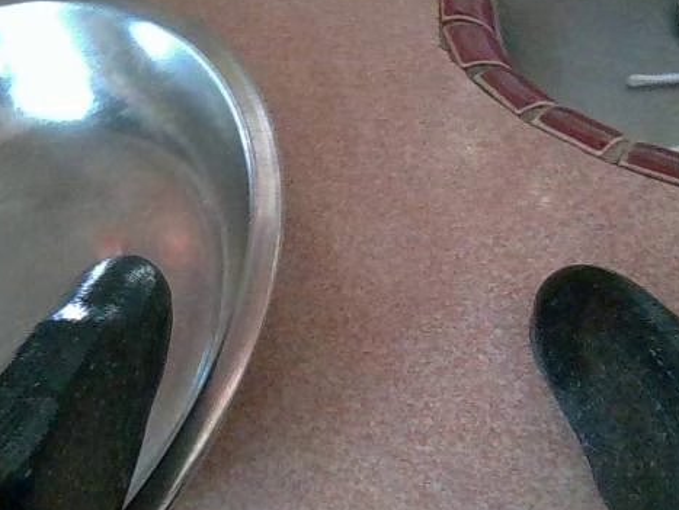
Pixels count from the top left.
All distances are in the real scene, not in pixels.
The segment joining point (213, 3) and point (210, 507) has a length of 6.3 inches.
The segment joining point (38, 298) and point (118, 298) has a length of 2.9 inches.
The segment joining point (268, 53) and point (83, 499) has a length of 5.6 inches.
